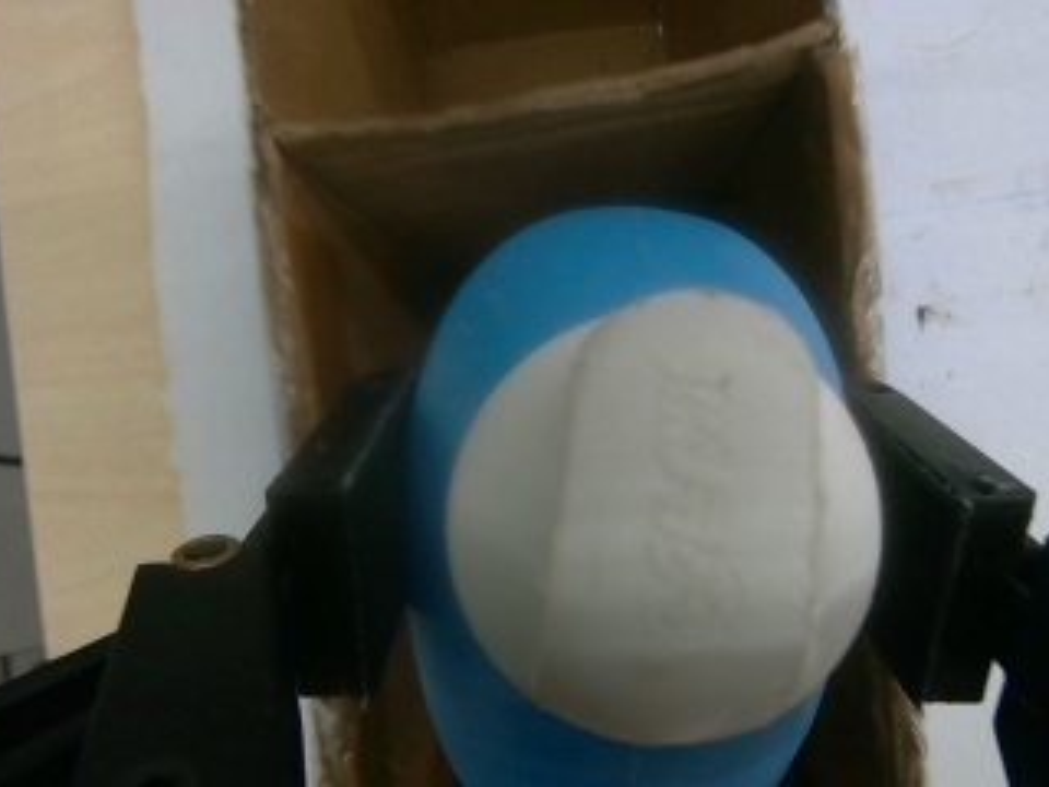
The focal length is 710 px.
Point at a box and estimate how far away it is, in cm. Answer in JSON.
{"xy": [460, 116], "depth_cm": 11.8}
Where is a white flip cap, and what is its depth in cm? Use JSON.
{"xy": [667, 526], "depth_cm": 6.2}
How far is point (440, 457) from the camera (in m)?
0.084
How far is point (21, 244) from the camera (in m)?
0.316
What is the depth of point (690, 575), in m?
0.061
